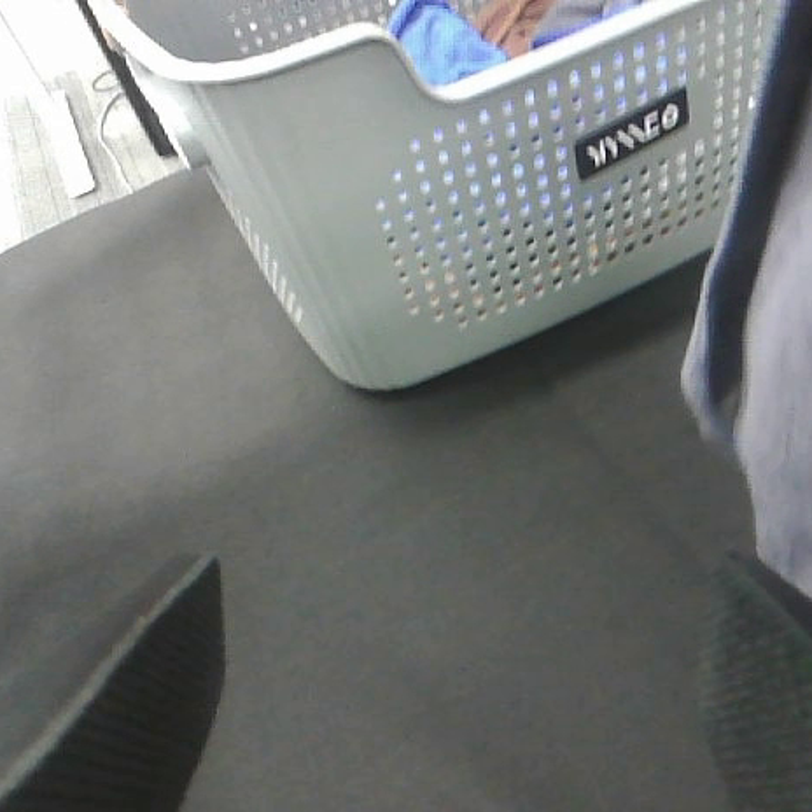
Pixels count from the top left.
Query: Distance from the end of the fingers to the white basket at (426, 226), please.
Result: 27.7 centimetres
